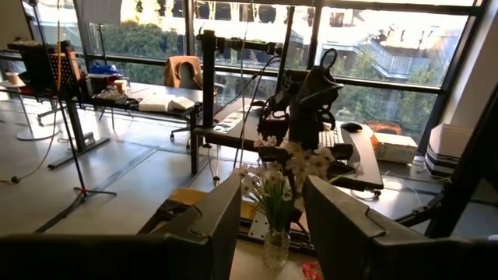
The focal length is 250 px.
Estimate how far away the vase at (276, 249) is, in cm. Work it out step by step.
True size ≈ 6.2 cm
Endpoints: (263, 248), (288, 250)
Size in the image = sqrt((288 - 263)^2 + (250 - 248)^2) = 25 px
Depth = focal length * true size / size in the image = 250 * 6.2 / 25 = 62.0 cm
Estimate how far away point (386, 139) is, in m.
3.281
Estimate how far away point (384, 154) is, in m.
3.245
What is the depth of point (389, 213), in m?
2.269
